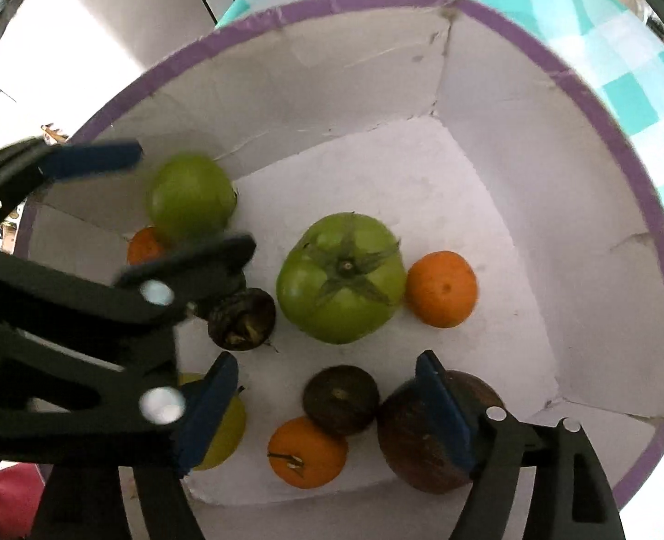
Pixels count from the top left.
camera to the dark round fruit at (340, 399) distance pls

Around 138 mm.

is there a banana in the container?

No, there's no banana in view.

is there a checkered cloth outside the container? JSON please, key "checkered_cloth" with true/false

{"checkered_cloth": true}

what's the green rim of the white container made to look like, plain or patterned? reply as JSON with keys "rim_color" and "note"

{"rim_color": "purple", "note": "the rim isn't green, it's a plain purple edge"}

What's the distance to the stem at (287, 457) from the camera position?

Around 129 mm.

